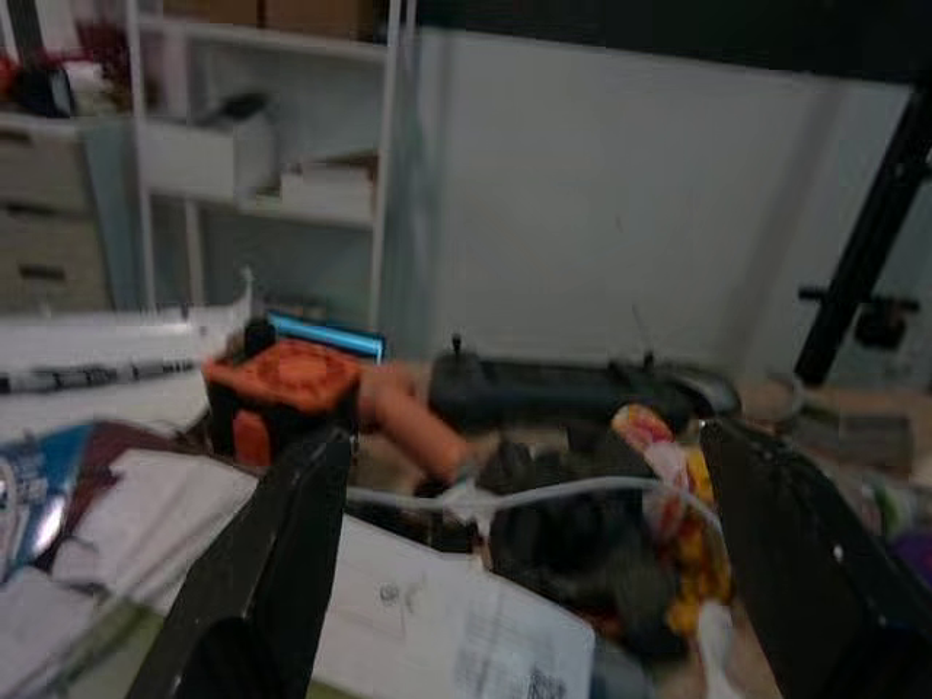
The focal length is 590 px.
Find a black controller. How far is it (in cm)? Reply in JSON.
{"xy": [476, 393], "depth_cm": 43.2}
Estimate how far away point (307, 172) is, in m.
1.199
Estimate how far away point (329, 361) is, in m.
0.360
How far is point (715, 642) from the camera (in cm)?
29.8
